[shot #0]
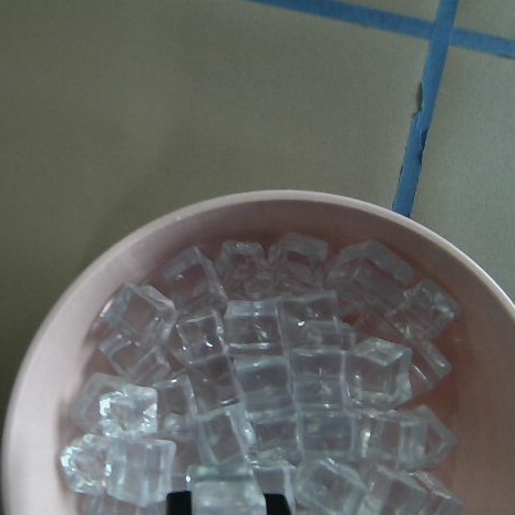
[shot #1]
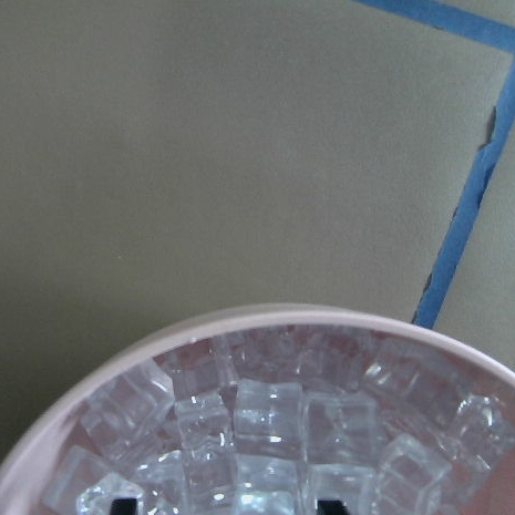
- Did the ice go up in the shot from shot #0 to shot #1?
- No.
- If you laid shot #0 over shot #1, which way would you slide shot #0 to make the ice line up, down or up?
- Down.
